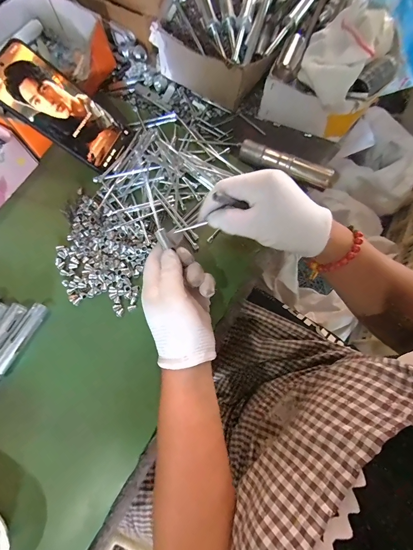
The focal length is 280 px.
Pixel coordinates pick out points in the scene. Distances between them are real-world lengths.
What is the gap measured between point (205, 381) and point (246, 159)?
28.1cm

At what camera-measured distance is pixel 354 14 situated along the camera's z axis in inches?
11.65

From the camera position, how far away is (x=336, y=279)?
1.063 ft

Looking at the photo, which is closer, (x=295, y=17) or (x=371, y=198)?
(x=295, y=17)

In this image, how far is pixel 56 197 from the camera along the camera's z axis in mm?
365

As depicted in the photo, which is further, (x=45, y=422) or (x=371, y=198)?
(x=371, y=198)

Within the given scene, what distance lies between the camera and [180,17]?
36.1cm

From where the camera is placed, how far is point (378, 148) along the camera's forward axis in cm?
77.6

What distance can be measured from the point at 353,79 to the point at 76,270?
15.04 inches

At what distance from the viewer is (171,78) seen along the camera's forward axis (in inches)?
15.56

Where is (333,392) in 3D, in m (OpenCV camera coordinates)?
(0.104, 0.096, 0.228)

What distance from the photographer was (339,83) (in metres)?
0.310

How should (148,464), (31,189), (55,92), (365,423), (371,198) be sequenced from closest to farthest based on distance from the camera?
(365,423) < (148,464) < (55,92) < (31,189) < (371,198)

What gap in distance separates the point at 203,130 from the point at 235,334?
1.029ft

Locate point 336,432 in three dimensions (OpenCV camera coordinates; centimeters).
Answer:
(9.4, 11.4, 20.0)

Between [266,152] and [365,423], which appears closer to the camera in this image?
[365,423]

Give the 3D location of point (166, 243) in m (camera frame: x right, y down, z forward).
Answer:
(-0.043, -0.034, 0.301)

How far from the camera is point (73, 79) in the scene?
1.127 feet

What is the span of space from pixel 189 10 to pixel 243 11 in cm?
7.2

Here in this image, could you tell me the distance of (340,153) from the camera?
0.679m

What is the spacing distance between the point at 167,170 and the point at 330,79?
8.32 inches

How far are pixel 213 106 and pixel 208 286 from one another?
0.900 feet

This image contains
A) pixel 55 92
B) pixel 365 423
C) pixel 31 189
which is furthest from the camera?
pixel 31 189
